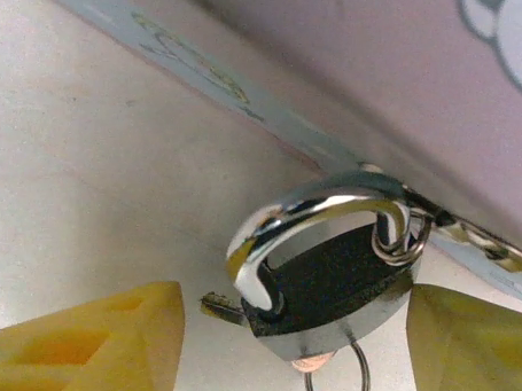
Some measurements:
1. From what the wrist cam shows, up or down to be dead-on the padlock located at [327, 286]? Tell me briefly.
Up from the camera's view.
